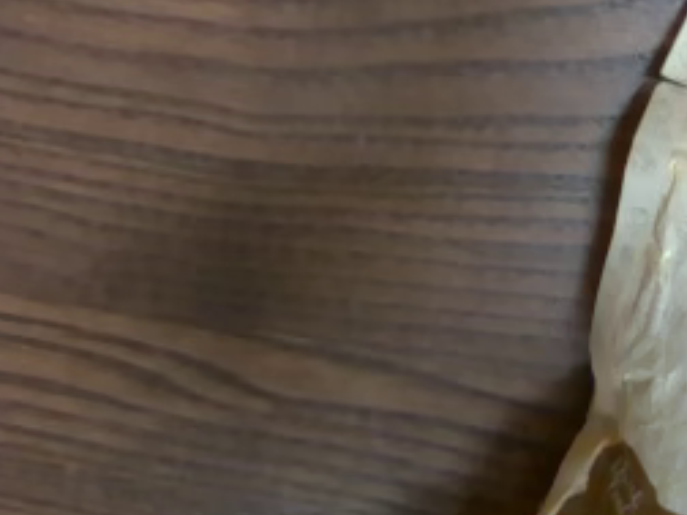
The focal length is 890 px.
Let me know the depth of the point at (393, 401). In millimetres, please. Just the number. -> 214
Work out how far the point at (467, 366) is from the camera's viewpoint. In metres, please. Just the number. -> 0.209
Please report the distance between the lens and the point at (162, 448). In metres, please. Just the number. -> 0.229
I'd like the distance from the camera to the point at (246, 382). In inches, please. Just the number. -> 8.7
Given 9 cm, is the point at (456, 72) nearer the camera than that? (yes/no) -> no
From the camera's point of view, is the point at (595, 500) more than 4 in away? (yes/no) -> yes
